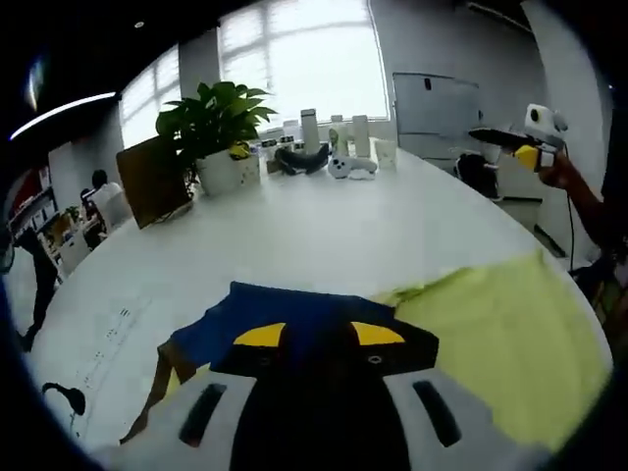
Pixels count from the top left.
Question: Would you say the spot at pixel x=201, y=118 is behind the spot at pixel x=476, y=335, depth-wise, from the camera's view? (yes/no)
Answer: Yes

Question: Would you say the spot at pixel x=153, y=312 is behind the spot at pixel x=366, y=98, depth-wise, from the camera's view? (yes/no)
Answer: No

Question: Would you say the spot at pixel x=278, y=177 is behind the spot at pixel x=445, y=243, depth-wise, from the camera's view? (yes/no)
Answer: Yes

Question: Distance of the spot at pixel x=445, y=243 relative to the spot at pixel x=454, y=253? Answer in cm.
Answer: About 2.2 cm, straight-line.

